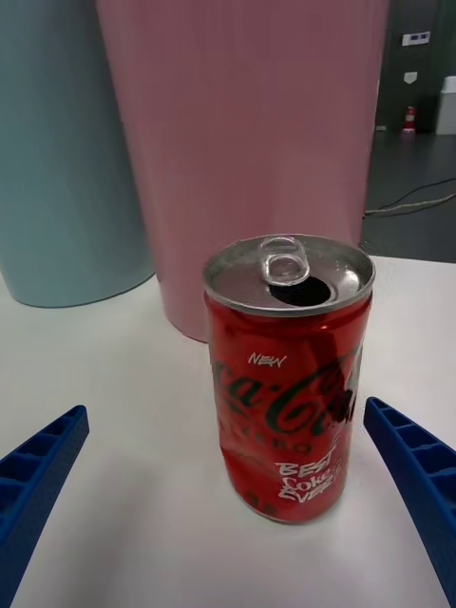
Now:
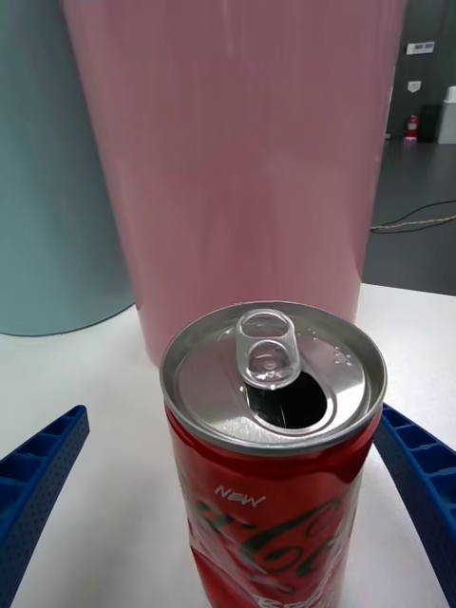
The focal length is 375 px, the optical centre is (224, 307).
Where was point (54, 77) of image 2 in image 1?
[82, 68]
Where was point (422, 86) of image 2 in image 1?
[418, 77]
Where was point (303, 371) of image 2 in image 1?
[311, 276]
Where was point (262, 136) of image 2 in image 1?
[271, 109]
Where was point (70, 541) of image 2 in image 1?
[115, 459]
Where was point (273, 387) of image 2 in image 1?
[289, 284]
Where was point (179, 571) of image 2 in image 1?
[209, 476]
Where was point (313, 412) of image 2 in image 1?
[320, 297]
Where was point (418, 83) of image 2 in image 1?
[414, 74]
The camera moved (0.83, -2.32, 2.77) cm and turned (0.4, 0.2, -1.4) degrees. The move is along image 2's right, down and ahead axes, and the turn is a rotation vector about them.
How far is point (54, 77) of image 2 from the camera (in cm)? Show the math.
Match in image 1: (82, 68)
Lens distortion: small
Without the rotation = (82, 68) rotated by (-0.4, -0.2, 1.4) degrees = (87, 68)
Parallax in x = 87 - 54 = 33 px
Pixels from centre = 87 - 224 = -137 px
Depth = (focal length * move right - pixels from centre * move ahead) / parallax = (375 * 0.83 - (-137) * 2.77) / 33 = (311.25 - (-379.49)) / 33 = 690.74 / 33 = 20.9 cm
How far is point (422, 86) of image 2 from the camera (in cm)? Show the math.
Match in image 1: (418, 77)
Lens distortion: small
Without the rotation = (418, 77) rotated by (-0.4, -0.2, 1.4) degrees = (421, 86)
Parallax in x = 421 - 422 = -1 px, too small to triangulate
Depth by eye ≈ 526.3 cm
